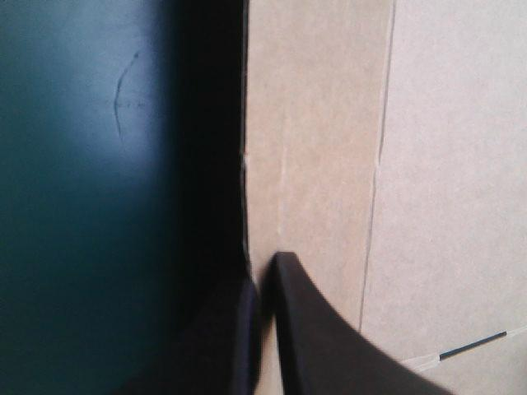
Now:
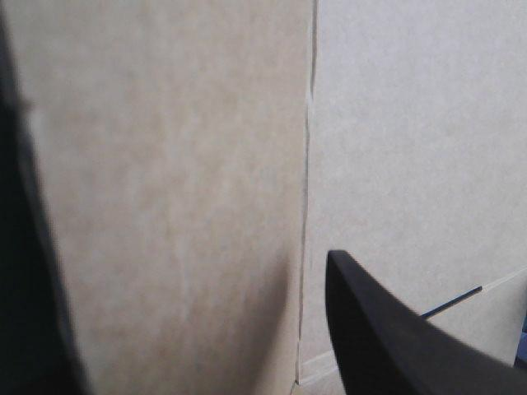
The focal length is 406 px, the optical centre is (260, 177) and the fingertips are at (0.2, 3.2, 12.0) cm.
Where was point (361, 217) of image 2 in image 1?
[410, 257]
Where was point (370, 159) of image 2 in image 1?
[419, 211]
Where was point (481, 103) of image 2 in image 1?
[503, 175]
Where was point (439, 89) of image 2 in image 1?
[471, 163]
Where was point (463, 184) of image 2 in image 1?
[490, 239]
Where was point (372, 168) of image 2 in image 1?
[419, 218]
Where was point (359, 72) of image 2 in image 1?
[413, 148]
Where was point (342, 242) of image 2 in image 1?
[394, 275]
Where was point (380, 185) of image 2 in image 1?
[425, 233]
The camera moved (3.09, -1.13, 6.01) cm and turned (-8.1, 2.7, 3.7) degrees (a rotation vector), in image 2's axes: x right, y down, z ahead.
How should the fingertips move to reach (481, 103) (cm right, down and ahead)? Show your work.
Match in image 1: (503, 175)
Lens distortion: small
With the camera's turn undone = (503, 175) rotated by (8.1, -2.7, -3.7) degrees = (478, 103)
Disparity in x = 478 - 481 = -3 px, too small to triangulate
Estimated depth ≈ 19.5 cm
Right of the camera = (x - centre x) · depth / focal length = (481 - 260) · 19.5 / 406 = 10.6 cm
Down from the camera = (y - centre y) · depth / focal length = (103 - 177) · 19.5 / 406 = -3.6 cm
From the fingertips = (right, down, depth) - fingertips = (10.6, -3.6, 19.5) - (0.2, 3.2, 12.0) = (10.4, -6.8, 7.5) cm
Would the fingertips close on that exact spot? no
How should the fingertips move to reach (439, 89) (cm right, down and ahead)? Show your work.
Match in image 1: (471, 163)
Lens distortion: small
With the camera's turn undone = (471, 163) rotated by (8.1, -2.7, -3.7) degrees = (447, 93)
Disparity in x = 447 - 439 = 8 px, too small to triangulate
Estimated depth ≈ 17.7 cm
Right of the camera = (x - centre x) · depth / focal length = (439 - 260) · 17.7 / 406 = 7.8 cm
Down from the camera = (y - centre y) · depth / focal length = (89 - 177) · 17.7 / 406 = -3.8 cm
From the fingertips = (right, down, depth) - fingertips = (7.8, -3.8, 17.7) - (0.2, 3.2, 12.0) = (7.6, -7.0, 5.7) cm
Would the fingertips close on that exact spot? no
